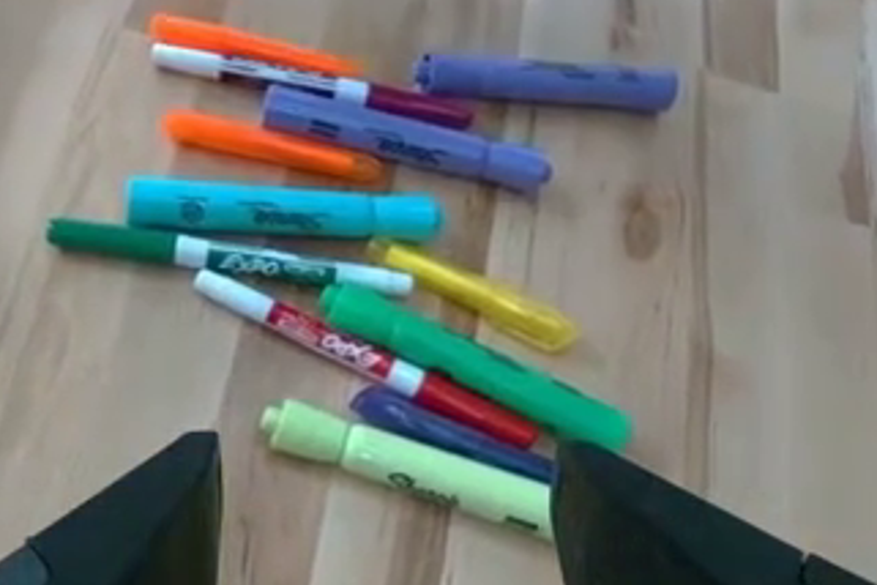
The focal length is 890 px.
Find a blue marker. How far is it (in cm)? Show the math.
Location: (184, 203)
Endpoints: (126, 201), (442, 221)
Size in pixels = √((442 − 126)² + (221 − 201)²) = 317 px
Real size ≈ 12.1 cm
Depth = focal length × real size ÷ size in pixels = 890 × 12.1 ÷ 317 = 34.0 cm
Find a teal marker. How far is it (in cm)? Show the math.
Location: (80, 236)
Endpoints: (47, 230), (412, 285)
Size in pixels = √((412 − 47)² + (285 − 230)²) = 369 px
Real size ≈ 13.7 cm
Depth = focal length × real size ÷ size in pixels = 890 × 13.7 ÷ 369 = 33.0 cm
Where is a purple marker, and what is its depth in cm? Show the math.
Location: (424, 146)
Endpoints: (266, 106), (550, 176)
Size in pixels = √((550 − 266)² + (176 − 106)²) = 292 px
Real size ≈ 12.0 cm
Depth = focal length × real size ÷ size in pixels = 890 × 12.0 ÷ 292 = 36.6 cm
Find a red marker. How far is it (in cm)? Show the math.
Location: (244, 299)
Endpoints: (198, 274), (533, 441)
Size in pixels = √((533 − 198)² + (441 − 274)²) = 374 px
Real size ≈ 13.7 cm
Depth = focal length × real size ÷ size in pixels = 890 × 13.7 ÷ 374 = 32.6 cm
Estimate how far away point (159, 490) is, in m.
0.086
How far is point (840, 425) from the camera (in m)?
0.358
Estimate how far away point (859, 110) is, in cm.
43.3
